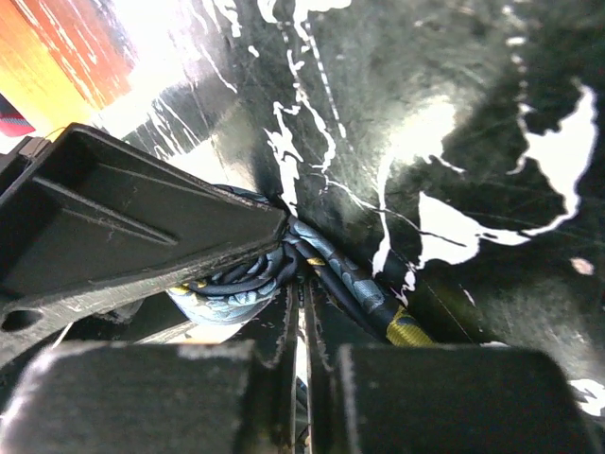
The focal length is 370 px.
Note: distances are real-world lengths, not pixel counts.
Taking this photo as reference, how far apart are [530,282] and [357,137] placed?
39 mm

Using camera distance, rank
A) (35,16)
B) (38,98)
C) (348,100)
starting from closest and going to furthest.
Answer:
(348,100) → (35,16) → (38,98)

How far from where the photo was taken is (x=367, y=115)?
6.4 centimetres

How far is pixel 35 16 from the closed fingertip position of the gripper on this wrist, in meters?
0.251

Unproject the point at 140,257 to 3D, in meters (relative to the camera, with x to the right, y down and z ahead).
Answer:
(-0.055, 0.009, 0.122)

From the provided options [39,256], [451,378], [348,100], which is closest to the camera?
[451,378]

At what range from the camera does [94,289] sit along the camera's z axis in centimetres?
11.0

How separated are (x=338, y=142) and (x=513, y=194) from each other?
0.035m

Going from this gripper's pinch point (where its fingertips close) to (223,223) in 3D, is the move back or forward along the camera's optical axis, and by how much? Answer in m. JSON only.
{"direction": "back", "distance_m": 0.020}

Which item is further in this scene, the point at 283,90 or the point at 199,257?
the point at 199,257

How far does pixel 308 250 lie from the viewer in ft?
0.412

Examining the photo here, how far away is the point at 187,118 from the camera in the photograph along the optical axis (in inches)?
5.61

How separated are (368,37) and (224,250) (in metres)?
0.087

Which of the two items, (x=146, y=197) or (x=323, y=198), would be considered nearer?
(x=323, y=198)

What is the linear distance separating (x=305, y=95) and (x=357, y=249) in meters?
0.049

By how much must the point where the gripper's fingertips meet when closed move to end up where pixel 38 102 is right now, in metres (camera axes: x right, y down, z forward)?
(-0.228, -0.129, 0.165)

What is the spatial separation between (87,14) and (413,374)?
17.9 cm

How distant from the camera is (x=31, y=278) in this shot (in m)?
0.116

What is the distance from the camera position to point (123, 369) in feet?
0.108

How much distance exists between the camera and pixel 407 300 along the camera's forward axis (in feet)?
0.345

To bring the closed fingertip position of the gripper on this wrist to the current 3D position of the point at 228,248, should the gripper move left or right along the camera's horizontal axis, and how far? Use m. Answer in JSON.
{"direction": "left", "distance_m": 0.024}

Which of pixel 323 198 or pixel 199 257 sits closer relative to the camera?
pixel 323 198

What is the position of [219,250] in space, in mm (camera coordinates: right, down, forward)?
(-29, 6, 123)

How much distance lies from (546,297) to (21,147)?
0.527 feet

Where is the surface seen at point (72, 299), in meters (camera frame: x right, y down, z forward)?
(-0.069, 0.020, 0.108)

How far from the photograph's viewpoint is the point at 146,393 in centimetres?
3.3

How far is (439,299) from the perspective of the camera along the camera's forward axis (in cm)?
9.0
